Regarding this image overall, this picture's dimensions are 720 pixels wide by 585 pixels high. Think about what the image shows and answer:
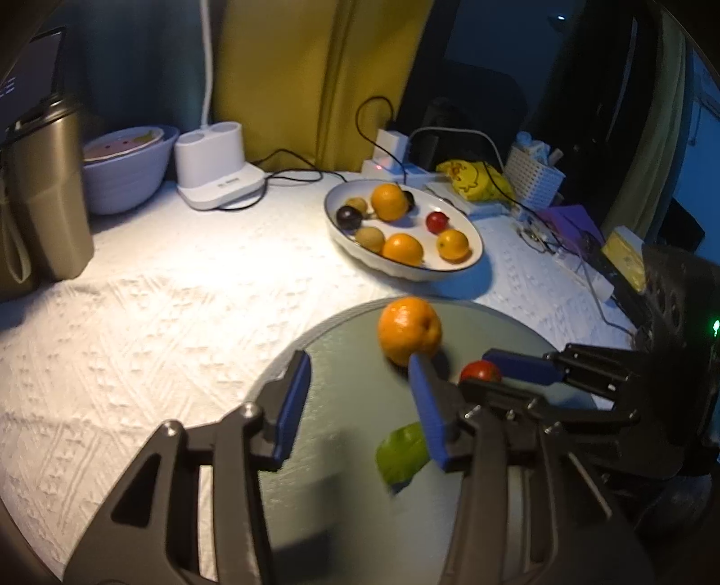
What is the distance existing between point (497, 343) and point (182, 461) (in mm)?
235

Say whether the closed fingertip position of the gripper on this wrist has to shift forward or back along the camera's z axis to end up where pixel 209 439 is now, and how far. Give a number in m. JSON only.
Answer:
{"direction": "back", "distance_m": 0.064}

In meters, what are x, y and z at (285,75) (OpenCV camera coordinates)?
(-0.091, -0.271, 0.259)

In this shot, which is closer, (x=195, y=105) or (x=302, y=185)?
(x=195, y=105)

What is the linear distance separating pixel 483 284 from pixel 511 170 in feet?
1.142

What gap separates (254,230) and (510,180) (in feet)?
1.617

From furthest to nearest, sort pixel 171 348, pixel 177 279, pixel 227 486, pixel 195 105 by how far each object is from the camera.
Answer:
1. pixel 195 105
2. pixel 177 279
3. pixel 171 348
4. pixel 227 486

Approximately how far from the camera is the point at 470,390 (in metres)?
0.142

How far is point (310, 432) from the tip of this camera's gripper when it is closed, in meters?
0.052

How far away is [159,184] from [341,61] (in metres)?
0.284

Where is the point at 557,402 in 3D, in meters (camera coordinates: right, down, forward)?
(0.173, 0.097, 0.177)

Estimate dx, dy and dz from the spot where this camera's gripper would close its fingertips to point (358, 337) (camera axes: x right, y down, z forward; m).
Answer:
(0.001, -0.002, 0.062)

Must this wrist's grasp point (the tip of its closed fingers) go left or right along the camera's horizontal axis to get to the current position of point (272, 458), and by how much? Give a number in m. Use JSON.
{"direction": "left", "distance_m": 0.023}

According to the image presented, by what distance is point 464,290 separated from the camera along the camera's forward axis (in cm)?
26.1

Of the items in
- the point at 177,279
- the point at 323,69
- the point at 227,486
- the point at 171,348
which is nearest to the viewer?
the point at 227,486

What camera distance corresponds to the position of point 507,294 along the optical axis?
273 mm

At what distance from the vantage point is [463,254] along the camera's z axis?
26.9 cm

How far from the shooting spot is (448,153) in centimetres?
41.0

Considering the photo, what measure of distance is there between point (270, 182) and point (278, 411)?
33.8cm

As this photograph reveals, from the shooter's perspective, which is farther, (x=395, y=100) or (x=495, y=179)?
(x=495, y=179)

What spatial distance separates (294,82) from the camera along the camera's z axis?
270mm

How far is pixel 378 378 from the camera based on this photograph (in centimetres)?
17.3

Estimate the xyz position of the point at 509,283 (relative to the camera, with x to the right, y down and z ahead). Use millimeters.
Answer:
(178, -9, 289)

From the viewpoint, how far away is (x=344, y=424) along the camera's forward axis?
146 millimetres

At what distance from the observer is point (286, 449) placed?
0.233ft

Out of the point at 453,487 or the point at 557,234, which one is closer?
the point at 453,487

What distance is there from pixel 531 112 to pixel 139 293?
3.001ft
